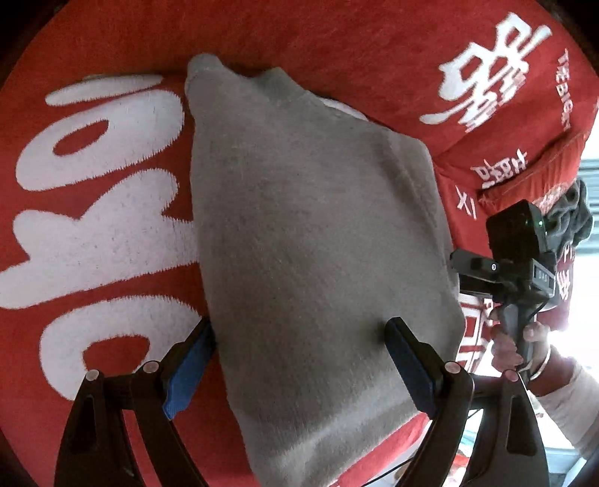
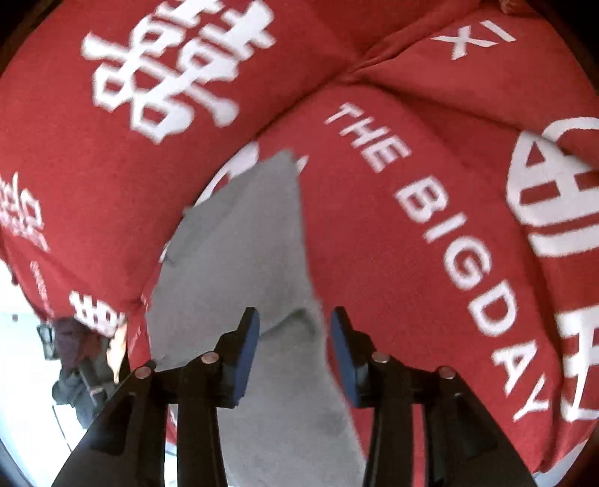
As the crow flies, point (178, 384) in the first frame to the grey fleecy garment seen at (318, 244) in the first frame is 0.085 metres.
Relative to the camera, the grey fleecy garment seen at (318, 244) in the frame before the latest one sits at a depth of 0.107 metres.
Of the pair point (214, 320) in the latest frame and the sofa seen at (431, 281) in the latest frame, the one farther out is point (214, 320) in the latest frame.
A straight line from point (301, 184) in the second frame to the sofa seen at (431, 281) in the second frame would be 0.142 metres long.
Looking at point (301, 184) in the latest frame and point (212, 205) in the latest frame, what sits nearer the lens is point (301, 184) in the latest frame.
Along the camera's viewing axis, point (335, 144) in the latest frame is 0.198 metres out.
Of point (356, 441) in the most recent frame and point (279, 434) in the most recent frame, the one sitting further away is point (279, 434) in the most recent frame.
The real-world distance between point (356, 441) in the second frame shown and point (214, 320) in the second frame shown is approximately 0.203 metres.
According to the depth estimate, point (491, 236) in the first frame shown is 0.225 metres from the camera.
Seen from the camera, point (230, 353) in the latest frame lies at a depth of 0.082 metres.
